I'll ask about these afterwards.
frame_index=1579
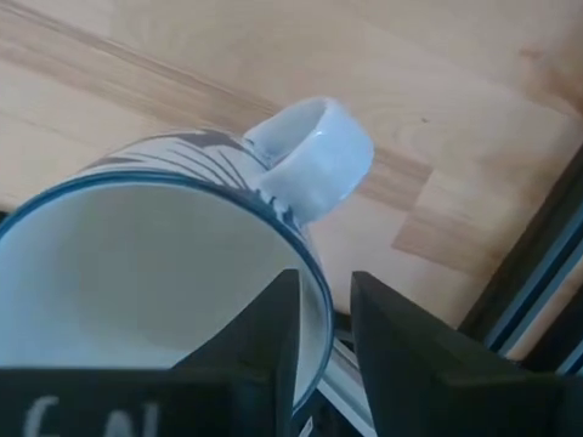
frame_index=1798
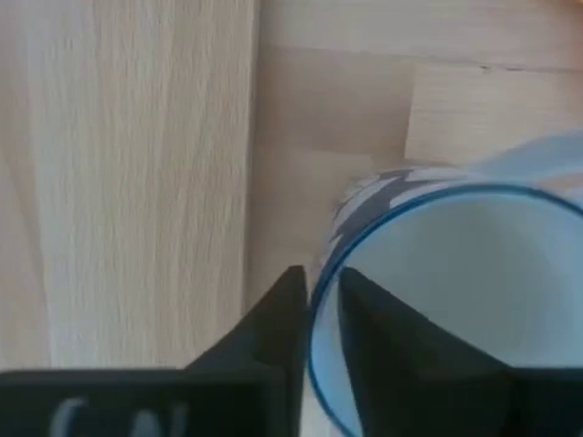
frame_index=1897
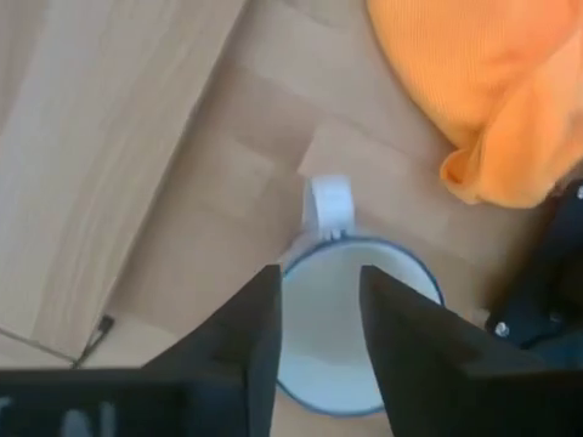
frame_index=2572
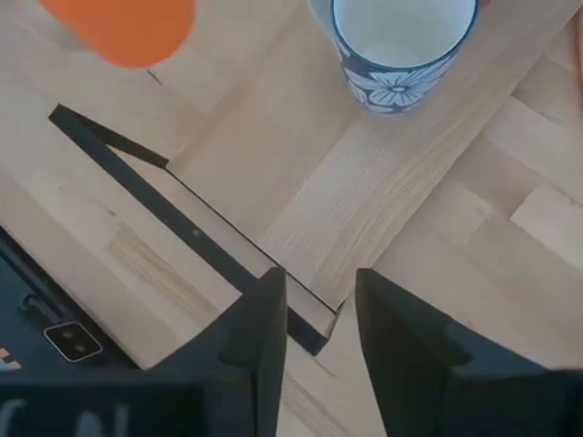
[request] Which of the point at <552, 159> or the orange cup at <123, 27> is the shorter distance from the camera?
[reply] orange cup at <123, 27>
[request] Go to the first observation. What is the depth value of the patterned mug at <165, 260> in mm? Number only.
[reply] 118
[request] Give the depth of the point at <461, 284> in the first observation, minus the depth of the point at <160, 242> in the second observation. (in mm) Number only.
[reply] 65
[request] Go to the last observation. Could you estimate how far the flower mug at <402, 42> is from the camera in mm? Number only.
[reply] 231
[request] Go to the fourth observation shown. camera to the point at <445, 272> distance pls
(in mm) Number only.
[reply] 358
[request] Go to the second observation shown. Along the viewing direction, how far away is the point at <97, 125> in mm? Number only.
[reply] 157
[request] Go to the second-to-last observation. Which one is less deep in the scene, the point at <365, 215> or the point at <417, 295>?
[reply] point at <417, 295>
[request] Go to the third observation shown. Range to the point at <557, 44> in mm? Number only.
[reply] 240
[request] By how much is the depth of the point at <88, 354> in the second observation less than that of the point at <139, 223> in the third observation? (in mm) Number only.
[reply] 43
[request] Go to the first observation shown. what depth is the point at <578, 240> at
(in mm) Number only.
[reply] 202
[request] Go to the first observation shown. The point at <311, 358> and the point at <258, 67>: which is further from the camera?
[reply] point at <258, 67>
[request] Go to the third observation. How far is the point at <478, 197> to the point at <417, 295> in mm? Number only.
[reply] 197
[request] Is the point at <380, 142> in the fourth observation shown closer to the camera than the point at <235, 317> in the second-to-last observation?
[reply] no
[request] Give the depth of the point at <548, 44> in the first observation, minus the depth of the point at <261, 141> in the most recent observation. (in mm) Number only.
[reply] -176
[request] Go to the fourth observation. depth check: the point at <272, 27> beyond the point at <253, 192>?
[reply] yes
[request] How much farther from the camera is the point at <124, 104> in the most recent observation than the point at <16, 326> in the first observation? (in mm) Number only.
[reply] 326
